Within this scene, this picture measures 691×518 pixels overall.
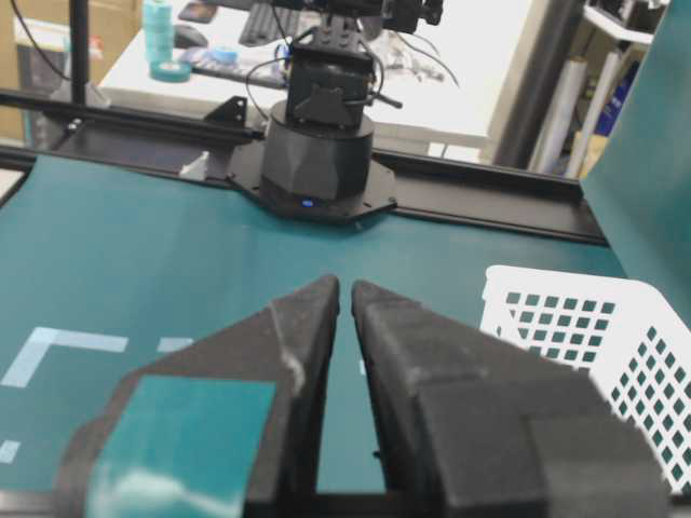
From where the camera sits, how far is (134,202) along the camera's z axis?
2.495ft

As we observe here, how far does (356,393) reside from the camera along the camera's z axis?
563mm

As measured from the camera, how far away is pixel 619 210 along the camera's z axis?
88.7cm

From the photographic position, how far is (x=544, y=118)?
2.846 m

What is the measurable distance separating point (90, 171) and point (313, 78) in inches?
10.94

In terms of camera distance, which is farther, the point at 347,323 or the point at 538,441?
the point at 347,323

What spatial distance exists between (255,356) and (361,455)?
0.427m

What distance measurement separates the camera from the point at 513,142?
9.450ft

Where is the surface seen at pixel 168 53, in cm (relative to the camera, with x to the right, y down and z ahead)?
(-31.9, -40.0, 129.8)

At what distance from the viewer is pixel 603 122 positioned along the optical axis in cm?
292.2

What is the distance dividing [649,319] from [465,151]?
3.126 ft

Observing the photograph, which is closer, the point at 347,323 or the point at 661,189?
the point at 347,323

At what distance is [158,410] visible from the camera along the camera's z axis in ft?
0.267

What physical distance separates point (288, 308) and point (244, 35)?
153.8 cm

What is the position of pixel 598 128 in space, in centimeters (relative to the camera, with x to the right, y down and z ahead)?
(107.8, -58.9, 293.7)

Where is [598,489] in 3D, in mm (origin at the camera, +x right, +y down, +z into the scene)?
(28, 24, 77)

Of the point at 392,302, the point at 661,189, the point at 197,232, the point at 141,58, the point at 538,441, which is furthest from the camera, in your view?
the point at 141,58

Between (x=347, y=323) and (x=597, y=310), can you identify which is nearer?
(x=597, y=310)

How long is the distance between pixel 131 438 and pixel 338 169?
0.718m

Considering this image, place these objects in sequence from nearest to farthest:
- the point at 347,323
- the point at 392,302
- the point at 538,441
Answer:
the point at 538,441, the point at 392,302, the point at 347,323

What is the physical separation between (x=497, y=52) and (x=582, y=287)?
2.524 m

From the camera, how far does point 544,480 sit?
0.077 metres

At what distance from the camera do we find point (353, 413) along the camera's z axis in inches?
21.37
